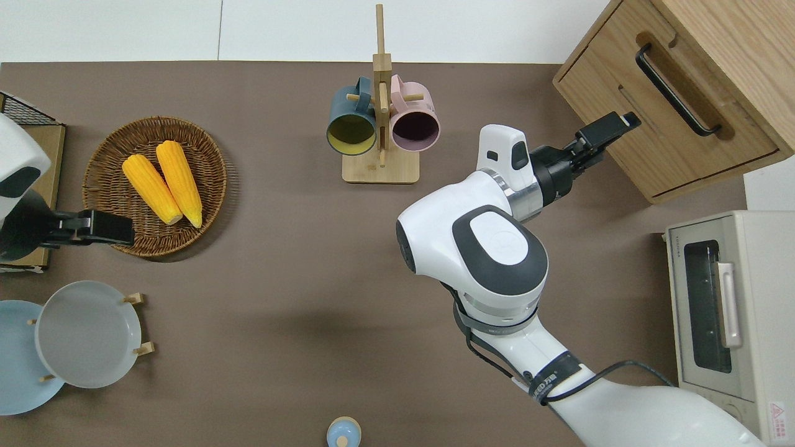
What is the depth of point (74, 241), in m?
0.46
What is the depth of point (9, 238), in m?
0.38
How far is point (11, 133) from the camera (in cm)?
35.7
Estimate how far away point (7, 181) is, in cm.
34.6
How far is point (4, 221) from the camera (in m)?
0.38
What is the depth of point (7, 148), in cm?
35.0
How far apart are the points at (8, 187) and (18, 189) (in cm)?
0.8
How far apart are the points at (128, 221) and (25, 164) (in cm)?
14.1
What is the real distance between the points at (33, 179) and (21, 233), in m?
0.06
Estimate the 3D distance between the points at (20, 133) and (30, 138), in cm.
0.8
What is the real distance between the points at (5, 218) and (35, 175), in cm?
5.4
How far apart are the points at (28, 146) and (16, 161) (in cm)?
1.6
